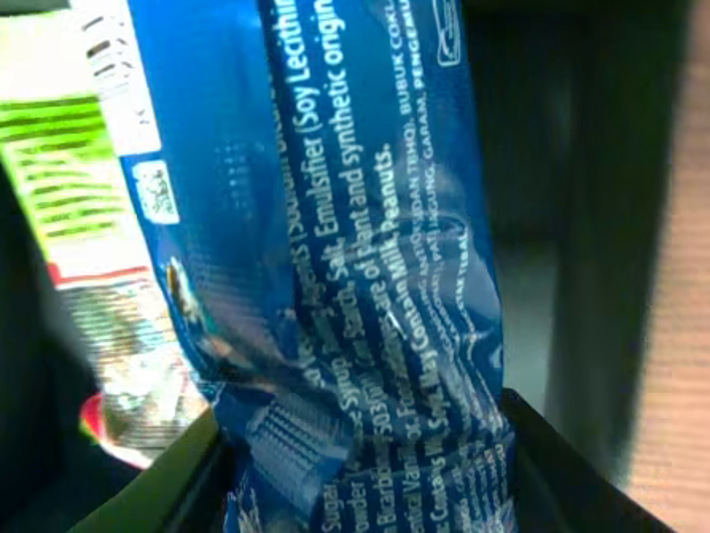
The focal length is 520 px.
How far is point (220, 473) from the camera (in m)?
0.069
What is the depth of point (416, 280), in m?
0.064
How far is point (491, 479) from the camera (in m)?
0.067
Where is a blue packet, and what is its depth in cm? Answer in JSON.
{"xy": [287, 85], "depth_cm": 5.8}
